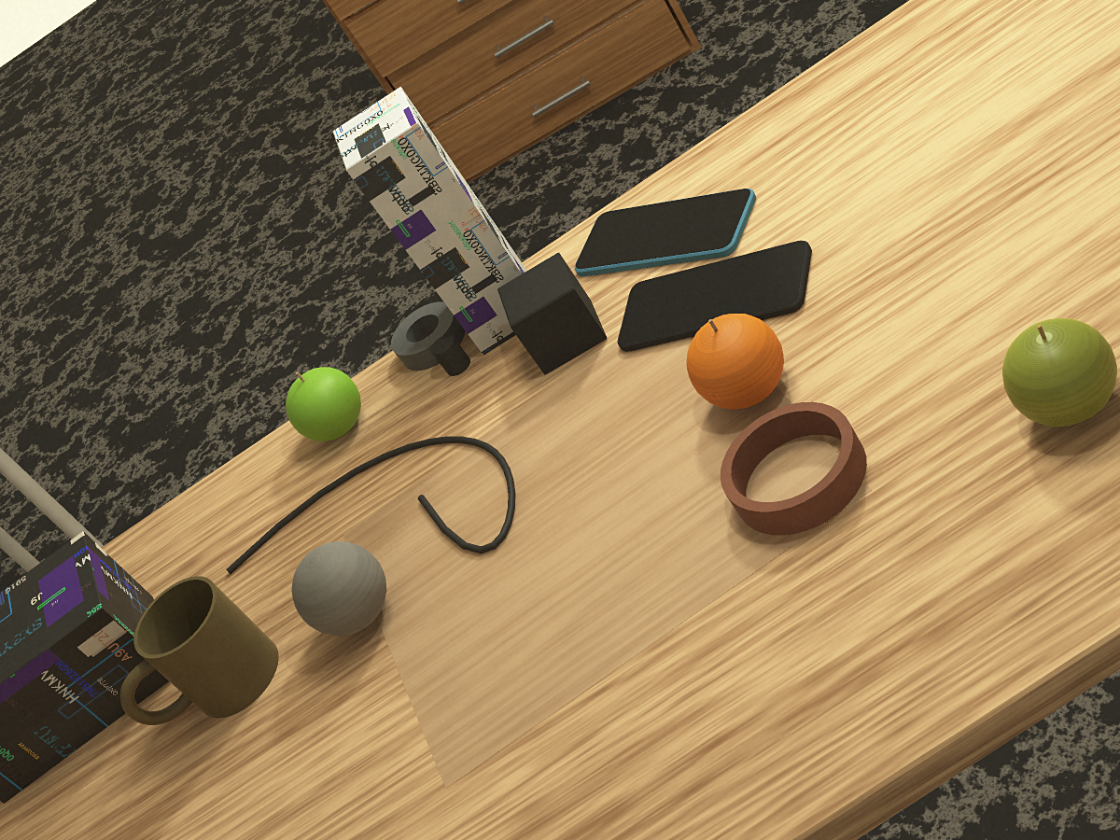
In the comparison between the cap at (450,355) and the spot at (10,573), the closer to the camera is the cap at (450,355).
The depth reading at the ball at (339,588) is 112.6 centimetres.
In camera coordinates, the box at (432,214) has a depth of 124.6 centimetres.
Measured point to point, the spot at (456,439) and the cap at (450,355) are 8.7 centimetres apart.
